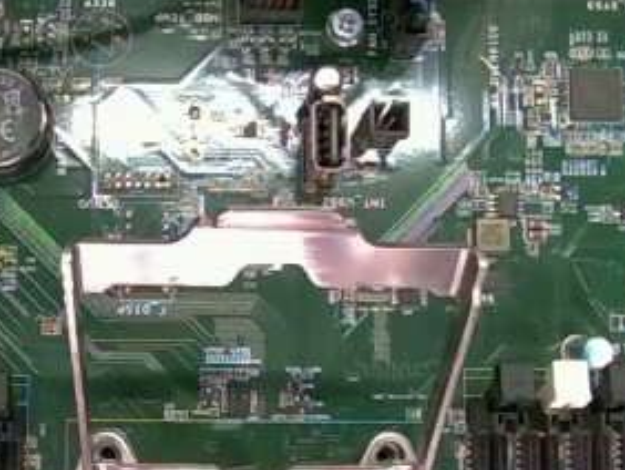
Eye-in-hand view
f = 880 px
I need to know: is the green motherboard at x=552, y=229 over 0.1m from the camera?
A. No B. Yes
B.
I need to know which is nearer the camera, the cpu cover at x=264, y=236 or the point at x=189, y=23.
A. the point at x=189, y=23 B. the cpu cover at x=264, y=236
B.
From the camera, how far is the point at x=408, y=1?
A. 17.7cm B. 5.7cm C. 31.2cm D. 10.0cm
A.
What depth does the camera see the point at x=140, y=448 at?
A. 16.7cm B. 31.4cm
A.
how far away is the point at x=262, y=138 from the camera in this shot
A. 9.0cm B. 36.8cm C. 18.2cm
C.
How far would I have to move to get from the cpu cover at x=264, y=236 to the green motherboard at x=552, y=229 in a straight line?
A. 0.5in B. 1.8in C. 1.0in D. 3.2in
D.
